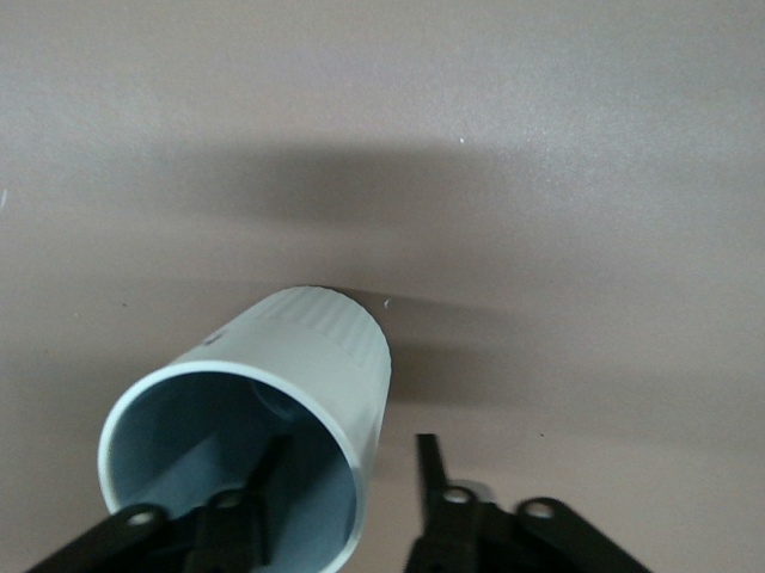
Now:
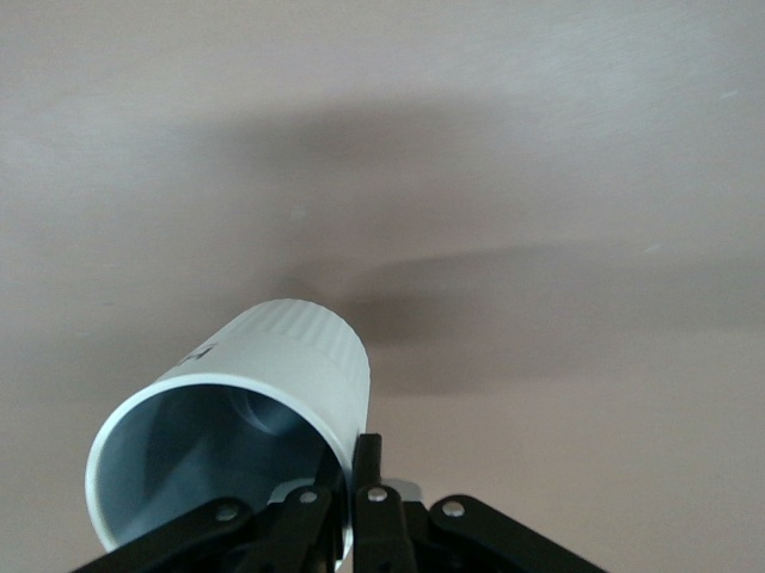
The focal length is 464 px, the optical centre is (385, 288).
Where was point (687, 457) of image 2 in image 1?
hidden
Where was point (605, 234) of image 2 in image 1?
[349, 276]
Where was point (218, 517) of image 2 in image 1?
on the gripper
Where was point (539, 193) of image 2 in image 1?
[278, 219]
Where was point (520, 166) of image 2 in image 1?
[258, 184]
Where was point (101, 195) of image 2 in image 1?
out of view
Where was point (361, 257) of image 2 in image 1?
[87, 263]
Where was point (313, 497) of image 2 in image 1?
on the gripper
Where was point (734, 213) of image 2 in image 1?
[486, 273]
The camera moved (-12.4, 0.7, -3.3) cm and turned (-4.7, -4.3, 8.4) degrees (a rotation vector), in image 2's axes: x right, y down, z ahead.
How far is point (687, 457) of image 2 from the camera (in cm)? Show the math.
In image 1: hidden, so can't triangulate
Estimated depth ≈ 29.5 cm
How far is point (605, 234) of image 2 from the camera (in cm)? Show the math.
In image 1: (349, 276)
Lens distortion: small
Corrected for the turn = (349, 276) rotated by (4.7, 4.3, -8.4) degrees = (380, 241)
Disparity in x = 380 − 605 = -225 px
Pixels from centre = 380 − 385 = -5 px
Depth = (focal length × move right − pixels from centre × move ahead) ÷ disparity = (464 × (-12.4) − (-5) × (-3.3)) ÷ (-225) = (-5753.6 − 16.5) ÷ (-225) = -5770.1 ÷ (-225) = 25.6 cm
